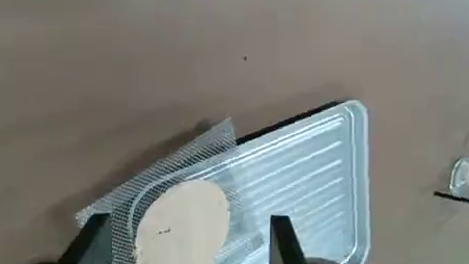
the ribbed tray seen at [296, 178] side relative to gripper (left/right): right
fingertip approach distance the ribbed tray seen at [296, 178] (cm): 21.3
